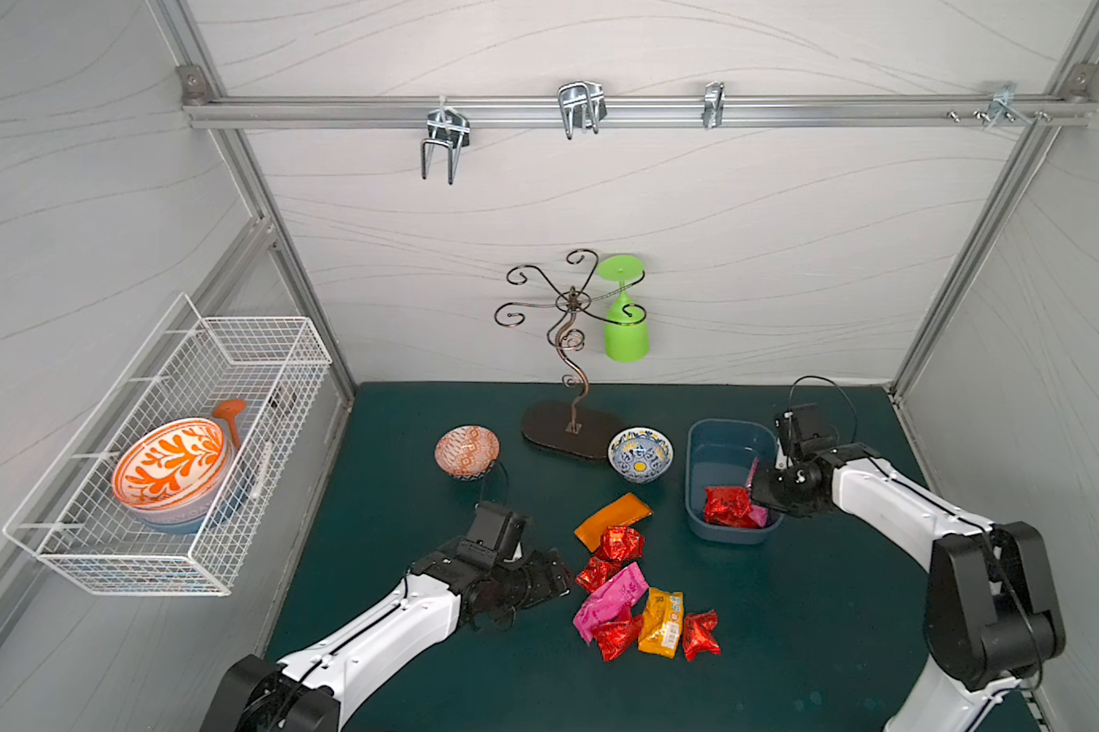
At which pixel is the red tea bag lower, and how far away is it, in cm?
(618, 635), 86.5 cm
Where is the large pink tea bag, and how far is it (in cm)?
(624, 589), 90.7 cm
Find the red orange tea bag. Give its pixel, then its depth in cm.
(620, 542), 96.8 cm
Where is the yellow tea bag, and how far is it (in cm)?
(662, 621), 87.9 cm
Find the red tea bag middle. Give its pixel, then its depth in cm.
(597, 569), 94.2 cm
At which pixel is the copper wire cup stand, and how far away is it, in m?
(573, 431), 1.148 m
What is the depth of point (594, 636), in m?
0.879
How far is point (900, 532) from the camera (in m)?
0.588
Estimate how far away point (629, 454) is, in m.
1.117
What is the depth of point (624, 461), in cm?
110.8
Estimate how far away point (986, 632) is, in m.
0.492
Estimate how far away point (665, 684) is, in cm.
86.9
